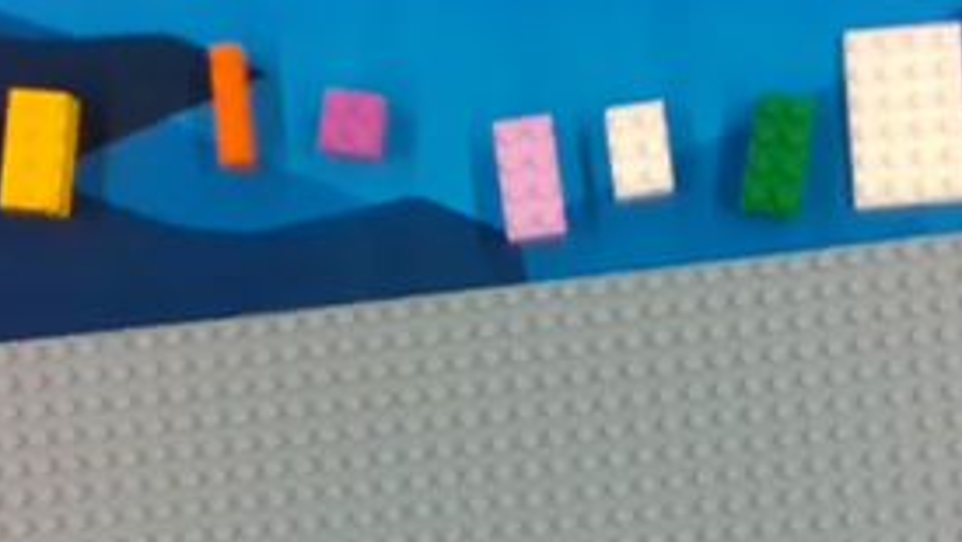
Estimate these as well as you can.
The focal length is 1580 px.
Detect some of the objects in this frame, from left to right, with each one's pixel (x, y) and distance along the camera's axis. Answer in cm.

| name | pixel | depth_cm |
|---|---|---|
| yellow lego brick | [43, 127] | 37.0 |
| orange lego brick | [229, 68] | 36.9 |
| light pink lego brick | [355, 124] | 36.9 |
| light pink lego brick | [526, 148] | 36.5 |
| small white lego brick | [638, 148] | 36.3 |
| green lego brick | [781, 127] | 36.3 |

